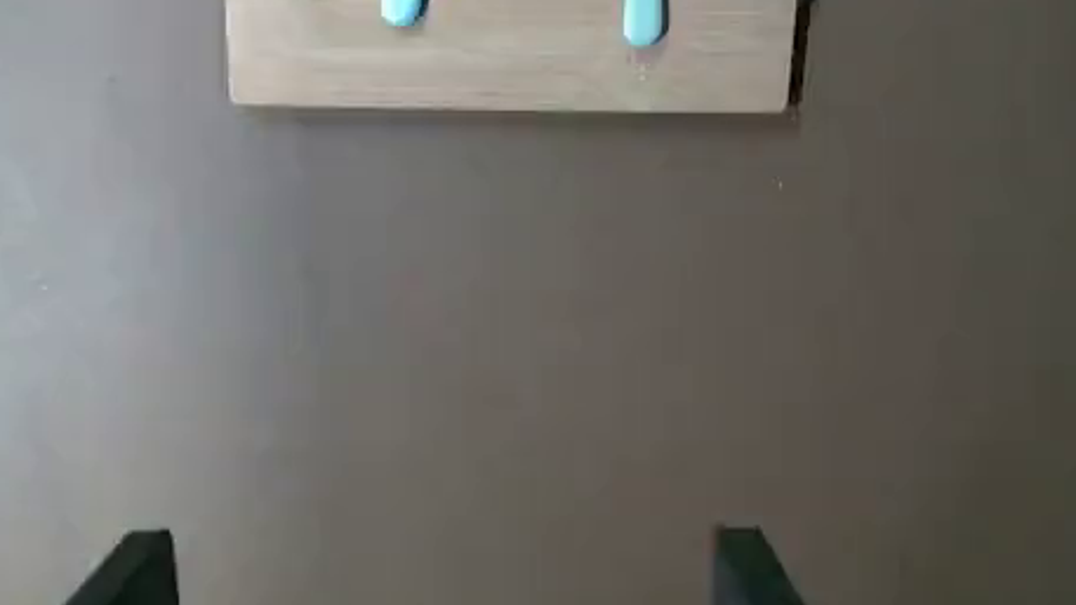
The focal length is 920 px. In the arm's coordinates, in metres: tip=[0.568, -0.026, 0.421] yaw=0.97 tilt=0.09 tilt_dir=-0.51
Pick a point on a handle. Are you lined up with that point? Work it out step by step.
Handle: pixel (401, 1)
Going straight down, the gripper lands at: (484, 165)
Offset right in the image ≈ -0.046 m
Offset up in the image ≈ 0.099 m
Image right, in the arm's axes = (cos(yaw), sin(yaw)) = (cos(0.97), sin(0.97)) = (0.565, 0.825)
Image up, in the arm's axes = (-sin(yaw), cos(yaw)) = (-0.825, 0.565)
Move = offset right × image right + offset up × image up = -0.046 × (0.565, 0.825) + 0.099 × (-0.825, 0.565) = (-0.108, 0.018) m
New position = tip + move = (0.568, -0.026) + (-0.108, 0.018) = (0.460, -0.008) m
Distance to move = √((-0.108)² + 0.018²) = 0.109 m
Lined up (within 0.02 m)? 0.109 ≥ 0.02, so no
